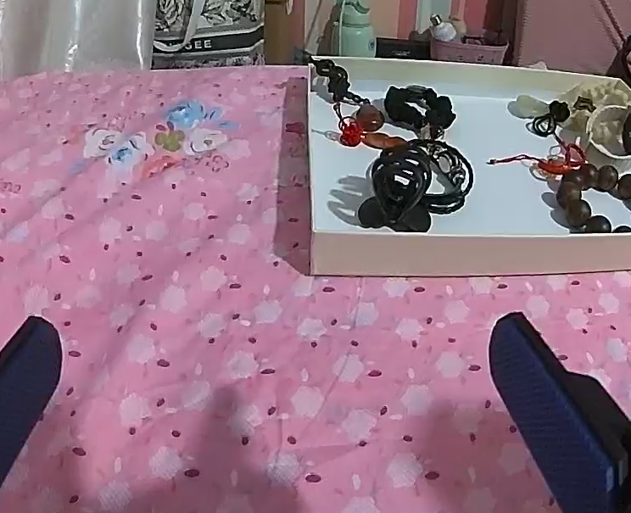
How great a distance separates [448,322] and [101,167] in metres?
0.252

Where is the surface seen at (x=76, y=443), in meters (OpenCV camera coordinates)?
(-0.107, 0.090, 0.214)

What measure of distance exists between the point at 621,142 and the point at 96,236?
443 millimetres

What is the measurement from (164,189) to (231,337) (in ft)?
0.413

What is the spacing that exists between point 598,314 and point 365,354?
0.485 feet

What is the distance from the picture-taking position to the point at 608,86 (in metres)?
0.461

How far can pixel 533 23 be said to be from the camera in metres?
1.081

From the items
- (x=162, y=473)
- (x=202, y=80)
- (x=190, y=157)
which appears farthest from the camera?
(x=202, y=80)

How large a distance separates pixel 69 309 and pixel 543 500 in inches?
10.32

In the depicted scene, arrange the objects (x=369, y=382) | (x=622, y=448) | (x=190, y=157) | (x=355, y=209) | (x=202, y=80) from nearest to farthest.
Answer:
(x=622, y=448) < (x=369, y=382) < (x=355, y=209) < (x=190, y=157) < (x=202, y=80)

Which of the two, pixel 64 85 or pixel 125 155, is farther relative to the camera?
pixel 64 85

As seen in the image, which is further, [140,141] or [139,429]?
[140,141]

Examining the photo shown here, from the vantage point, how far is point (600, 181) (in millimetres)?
368

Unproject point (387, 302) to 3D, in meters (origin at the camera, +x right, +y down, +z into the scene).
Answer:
(0.040, 0.026, 0.293)

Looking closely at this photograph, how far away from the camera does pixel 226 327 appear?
0.898 ft

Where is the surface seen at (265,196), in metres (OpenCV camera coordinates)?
(-0.034, -0.041, 0.355)

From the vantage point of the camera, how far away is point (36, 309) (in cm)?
26.0

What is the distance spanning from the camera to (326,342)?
0.889ft

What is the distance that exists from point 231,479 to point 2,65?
0.574 metres

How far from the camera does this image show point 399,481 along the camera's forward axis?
0.215 metres

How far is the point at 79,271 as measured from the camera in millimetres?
284

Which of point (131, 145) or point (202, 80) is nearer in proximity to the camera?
point (131, 145)

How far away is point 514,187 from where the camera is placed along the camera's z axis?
0.372 metres
